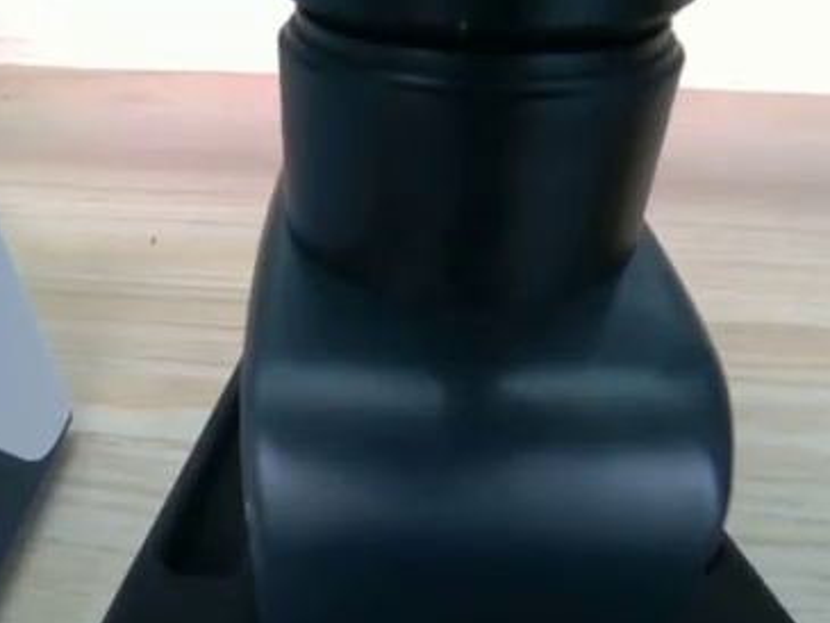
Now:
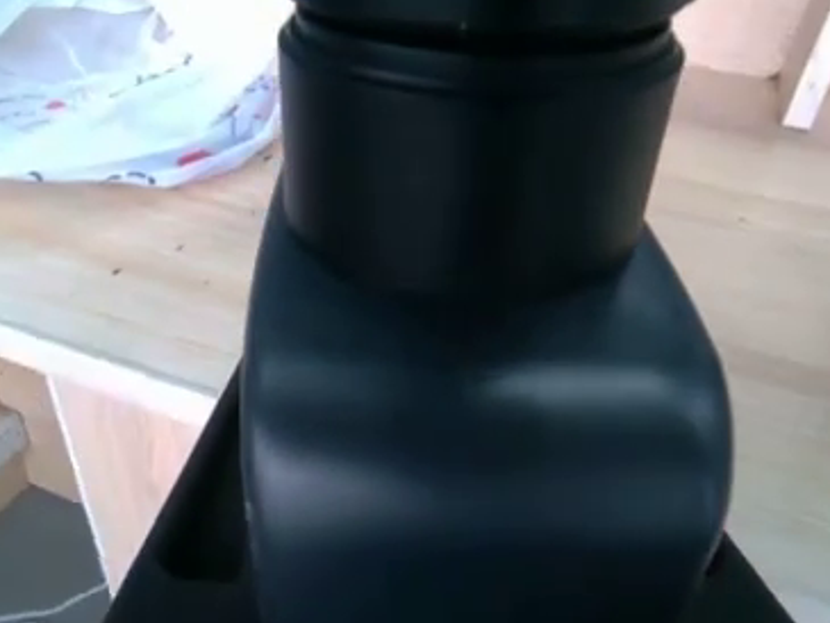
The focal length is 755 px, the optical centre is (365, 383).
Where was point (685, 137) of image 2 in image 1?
hidden
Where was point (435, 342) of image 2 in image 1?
on the gripper
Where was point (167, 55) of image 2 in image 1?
out of view
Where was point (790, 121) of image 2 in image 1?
hidden
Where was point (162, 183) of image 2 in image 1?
out of view
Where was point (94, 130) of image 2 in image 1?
out of view
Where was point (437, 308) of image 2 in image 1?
on the gripper
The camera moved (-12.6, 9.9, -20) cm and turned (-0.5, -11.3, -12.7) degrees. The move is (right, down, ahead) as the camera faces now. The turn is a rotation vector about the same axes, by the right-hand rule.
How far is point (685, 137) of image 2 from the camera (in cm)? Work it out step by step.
Same point in image 1: hidden, so can't triangulate
Estimated depth ≈ 48.2 cm
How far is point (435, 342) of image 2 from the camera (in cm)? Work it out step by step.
Same point in image 1: it moves with the camera, so can't triangulate
Estimated depth ≈ 6.0 cm
